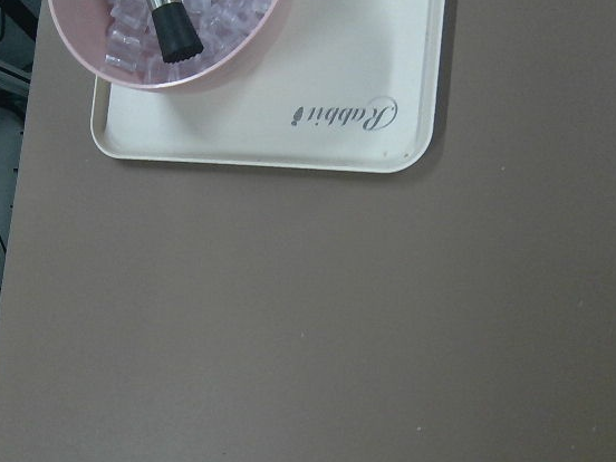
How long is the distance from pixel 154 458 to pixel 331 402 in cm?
17.1

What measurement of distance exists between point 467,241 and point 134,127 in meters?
0.310

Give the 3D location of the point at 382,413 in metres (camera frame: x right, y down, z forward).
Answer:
(0.058, 0.144, 0.411)

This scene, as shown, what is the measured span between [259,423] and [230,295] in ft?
0.361

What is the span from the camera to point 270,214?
443mm

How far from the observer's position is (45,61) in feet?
1.666

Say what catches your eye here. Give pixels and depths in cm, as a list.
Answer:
- white tray [270,130]: 44.6 cm

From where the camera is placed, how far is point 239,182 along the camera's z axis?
0.452 metres

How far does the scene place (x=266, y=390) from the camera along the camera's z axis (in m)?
0.434

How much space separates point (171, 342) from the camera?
0.458 m

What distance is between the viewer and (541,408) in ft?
1.261

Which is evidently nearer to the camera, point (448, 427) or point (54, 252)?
point (448, 427)

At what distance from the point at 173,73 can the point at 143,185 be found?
0.380 feet

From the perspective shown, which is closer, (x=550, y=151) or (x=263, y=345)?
(x=550, y=151)

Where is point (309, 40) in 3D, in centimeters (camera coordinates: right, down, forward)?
(0.1, -16.2, 44.4)

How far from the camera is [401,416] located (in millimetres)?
407

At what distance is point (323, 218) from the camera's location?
43.2cm

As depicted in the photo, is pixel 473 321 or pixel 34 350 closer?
pixel 473 321
